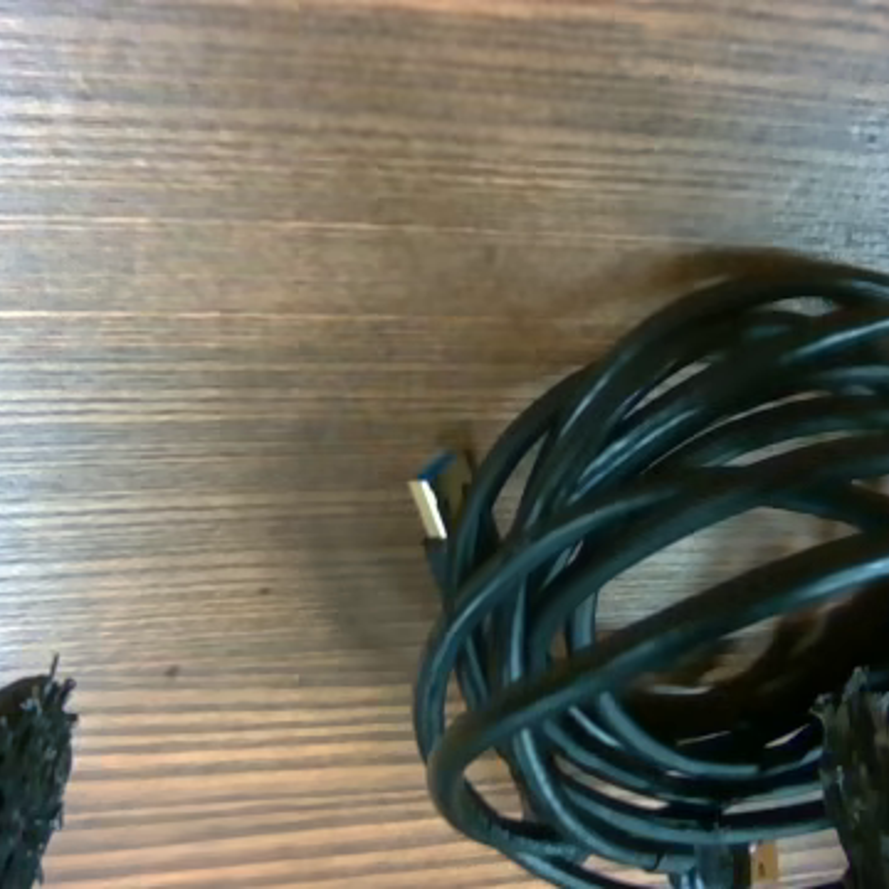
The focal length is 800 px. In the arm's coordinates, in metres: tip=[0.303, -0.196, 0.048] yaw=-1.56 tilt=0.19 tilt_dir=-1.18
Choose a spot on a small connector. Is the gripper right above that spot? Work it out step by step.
Small connector: at (438, 490)
Going straight down, the gripper lands at: (398, 502)
Error right in the image: about 0.008 m
Error up in the image: about 0.003 m
Image right, in the arm's axes = (cos(yaw), sin(yaw)) = (cos(-1.56), sin(-1.56)) = (0.011, -1.000)
Image up, in the arm's axes = (-sin(yaw), cos(yaw)) = (1.000, 0.011)
Move = error right * image right + error up * image up = 0.008 * (0.011, -1.000) + 0.003 * (1.000, 0.011) = (0.003, -0.008) m
Goal = tip + move = (0.303, -0.196) + (0.003, -0.008) = (0.306, -0.204) m
Length of the move = sqrt(0.003^2 + (-0.008)^2) = 0.009 m
Lined up (within 0.02 m)? 0.009 < 0.02, so yes
